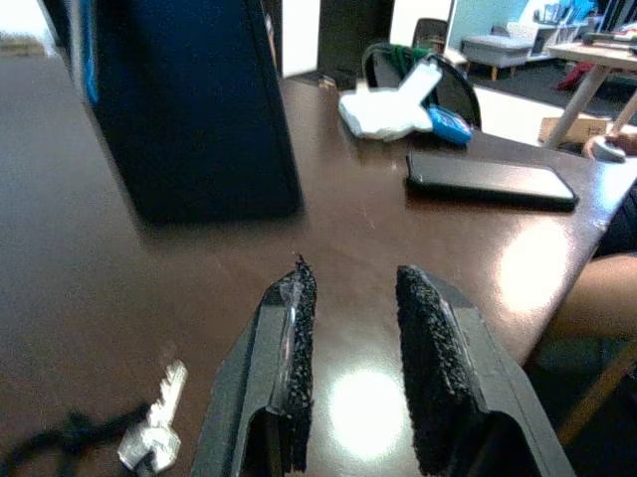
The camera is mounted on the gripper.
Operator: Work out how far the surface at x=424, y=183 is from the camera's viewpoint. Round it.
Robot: approx. 40cm
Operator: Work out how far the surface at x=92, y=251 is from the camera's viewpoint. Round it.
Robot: approx. 31cm
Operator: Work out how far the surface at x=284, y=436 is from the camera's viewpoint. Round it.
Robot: approx. 7cm
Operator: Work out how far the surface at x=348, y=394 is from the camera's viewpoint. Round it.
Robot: approx. 20cm
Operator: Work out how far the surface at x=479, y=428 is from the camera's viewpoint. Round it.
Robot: approx. 7cm
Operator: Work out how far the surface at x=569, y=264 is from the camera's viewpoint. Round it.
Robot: approx. 30cm
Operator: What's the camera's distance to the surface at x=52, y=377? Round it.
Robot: approx. 21cm
